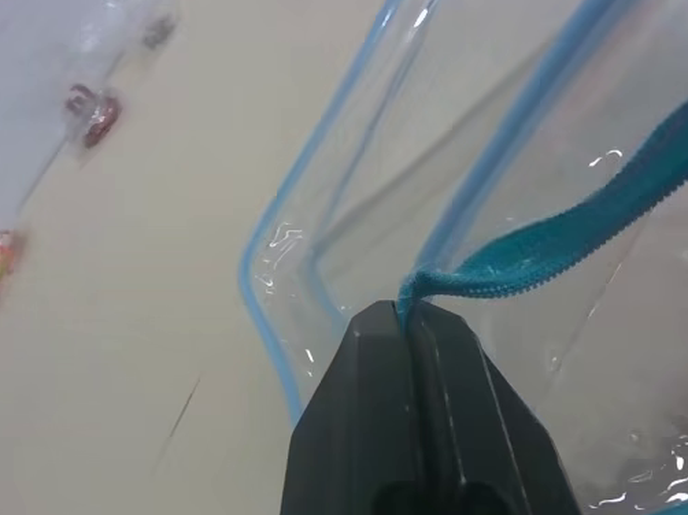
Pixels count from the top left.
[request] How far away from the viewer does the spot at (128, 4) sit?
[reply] 41.0 cm.
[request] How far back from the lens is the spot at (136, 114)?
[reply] 36.3 cm.
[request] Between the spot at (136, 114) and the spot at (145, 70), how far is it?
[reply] 3.7 cm.
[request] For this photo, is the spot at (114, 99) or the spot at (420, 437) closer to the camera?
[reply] The spot at (420, 437).
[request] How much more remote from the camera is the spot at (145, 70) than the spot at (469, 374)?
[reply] 31.0 cm.
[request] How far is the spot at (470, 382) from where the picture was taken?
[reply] 6.8 cm.
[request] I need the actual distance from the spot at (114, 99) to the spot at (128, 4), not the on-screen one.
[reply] 8.0 cm.
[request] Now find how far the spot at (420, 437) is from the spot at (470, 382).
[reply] 0.9 cm.
